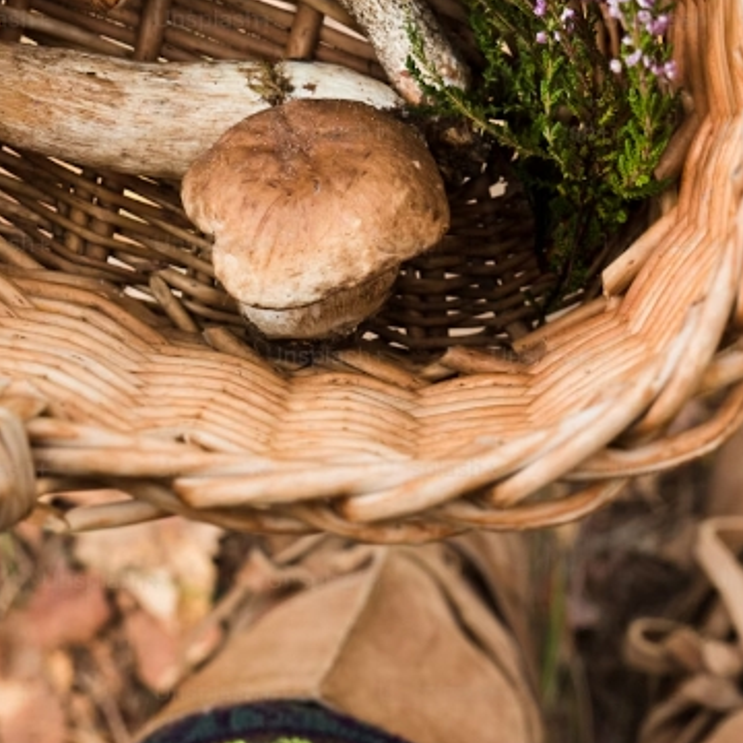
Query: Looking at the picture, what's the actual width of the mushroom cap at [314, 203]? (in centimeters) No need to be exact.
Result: 6 cm
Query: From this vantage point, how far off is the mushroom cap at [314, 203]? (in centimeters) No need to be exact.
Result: 46 cm
